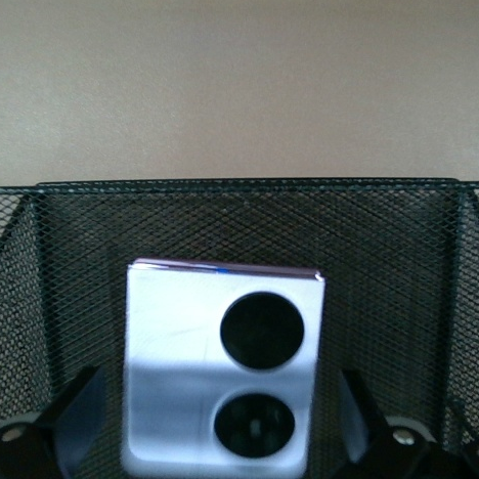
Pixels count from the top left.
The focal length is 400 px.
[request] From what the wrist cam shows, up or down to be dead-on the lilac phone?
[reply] up
